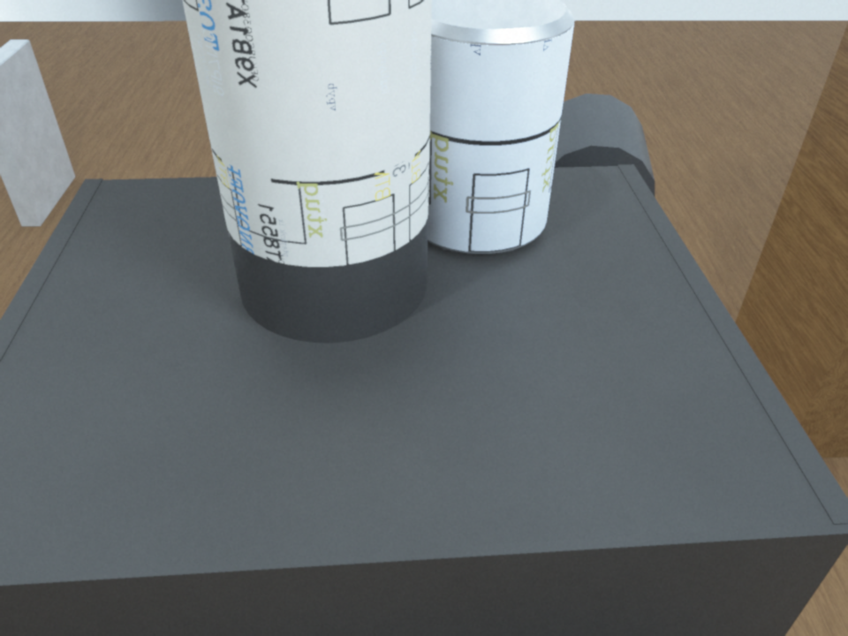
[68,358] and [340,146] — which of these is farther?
[68,358]

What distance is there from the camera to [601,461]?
256 mm

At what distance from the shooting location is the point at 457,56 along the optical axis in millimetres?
292

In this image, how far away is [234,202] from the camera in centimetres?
27.5

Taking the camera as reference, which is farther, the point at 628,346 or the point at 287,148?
the point at 628,346

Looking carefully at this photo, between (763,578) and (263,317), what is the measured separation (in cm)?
21.7

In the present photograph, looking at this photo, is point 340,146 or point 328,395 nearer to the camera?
point 340,146

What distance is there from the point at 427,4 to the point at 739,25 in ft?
18.100

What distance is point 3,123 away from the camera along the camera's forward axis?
2596 mm

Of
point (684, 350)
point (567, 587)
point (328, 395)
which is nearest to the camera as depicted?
point (567, 587)

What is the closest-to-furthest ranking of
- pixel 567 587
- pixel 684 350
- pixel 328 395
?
1. pixel 567 587
2. pixel 328 395
3. pixel 684 350

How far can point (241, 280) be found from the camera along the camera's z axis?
0.307m

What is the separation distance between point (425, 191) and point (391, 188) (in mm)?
27

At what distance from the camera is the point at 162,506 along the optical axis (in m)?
0.239

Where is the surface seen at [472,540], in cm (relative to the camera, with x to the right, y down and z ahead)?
(1.6, 7.2, 23.1)

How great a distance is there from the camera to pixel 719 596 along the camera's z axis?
25.5cm

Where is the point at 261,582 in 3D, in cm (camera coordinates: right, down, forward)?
(-5.2, 8.4, 22.7)

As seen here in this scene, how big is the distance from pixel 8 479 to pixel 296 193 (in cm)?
14.1

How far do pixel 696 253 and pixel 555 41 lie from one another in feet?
8.727

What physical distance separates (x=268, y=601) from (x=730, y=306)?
8.322 feet

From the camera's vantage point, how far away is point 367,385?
28.5 centimetres

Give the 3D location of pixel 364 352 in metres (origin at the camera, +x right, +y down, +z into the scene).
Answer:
(-0.025, 0.014, 0.300)

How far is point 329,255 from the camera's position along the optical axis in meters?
0.275
